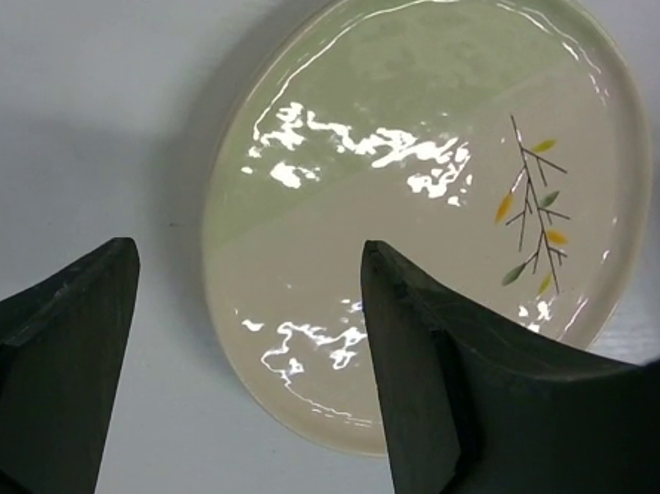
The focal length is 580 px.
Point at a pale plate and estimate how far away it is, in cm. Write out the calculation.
Location: (454, 98)
Endpoints: (209, 306), (632, 83)
Size in pixels = √((632 - 209)² + (306 - 83)²) = 478 px
Physical size ≈ 20.4 cm
Distance = focal length · physical size / size in pixels = 580 · 20.4 / 478 = 24.8 cm
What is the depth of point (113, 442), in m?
0.245
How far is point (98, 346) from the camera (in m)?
0.119
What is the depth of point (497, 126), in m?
0.240
